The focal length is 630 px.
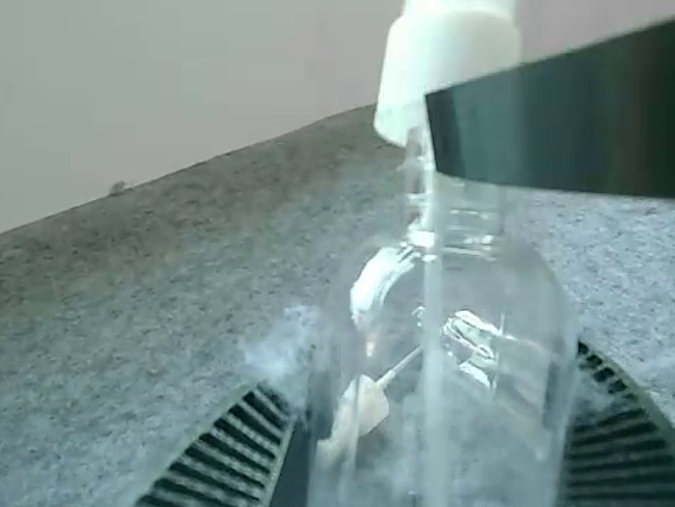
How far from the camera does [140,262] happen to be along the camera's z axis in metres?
0.413

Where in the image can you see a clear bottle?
(453,345)

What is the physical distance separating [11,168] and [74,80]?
0.244ft

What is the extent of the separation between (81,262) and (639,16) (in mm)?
740

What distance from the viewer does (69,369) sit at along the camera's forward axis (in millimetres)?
328

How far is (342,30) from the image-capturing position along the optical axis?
0.571 m

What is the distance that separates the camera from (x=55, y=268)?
41.3cm

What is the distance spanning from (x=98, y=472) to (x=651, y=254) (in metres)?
0.334

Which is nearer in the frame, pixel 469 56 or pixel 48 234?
pixel 469 56

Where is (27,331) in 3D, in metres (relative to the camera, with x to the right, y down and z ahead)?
(-0.171, 0.043, 0.357)

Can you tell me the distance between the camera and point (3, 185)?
0.445 meters

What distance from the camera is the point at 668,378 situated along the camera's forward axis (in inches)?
11.75

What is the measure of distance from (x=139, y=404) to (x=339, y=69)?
0.383 metres

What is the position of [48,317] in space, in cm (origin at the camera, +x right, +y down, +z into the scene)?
(-16.5, 3.6, 36.7)

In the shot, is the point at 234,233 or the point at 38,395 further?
the point at 234,233

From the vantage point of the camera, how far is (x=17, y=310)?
1.228 feet

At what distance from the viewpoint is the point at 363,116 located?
2.066 feet

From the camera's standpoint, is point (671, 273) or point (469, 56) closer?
point (469, 56)
